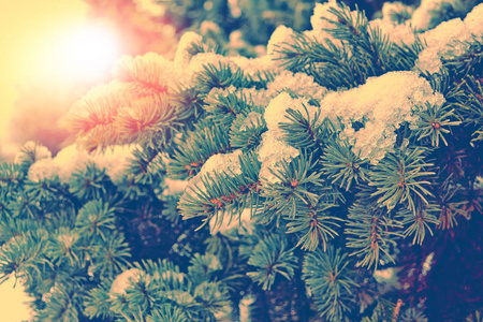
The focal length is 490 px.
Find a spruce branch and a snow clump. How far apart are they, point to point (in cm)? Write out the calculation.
Spruce branch: at (223, 192), depth ≈ 51.3 cm
Snow clump: at (379, 110), depth ≈ 52.1 cm
Gap in the image plane ≈ 18.6 cm
Depth gap = 52.1 − 51.3 = 0.8 cm
Total distance = √(gap in the image plane² + depth gap²) = √(18.6² + 0.8²) = 18.6 cm
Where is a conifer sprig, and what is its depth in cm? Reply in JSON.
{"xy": [401, 179], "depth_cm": 48.9}
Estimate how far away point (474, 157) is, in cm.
54.9
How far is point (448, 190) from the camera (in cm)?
54.6
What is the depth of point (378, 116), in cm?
51.9
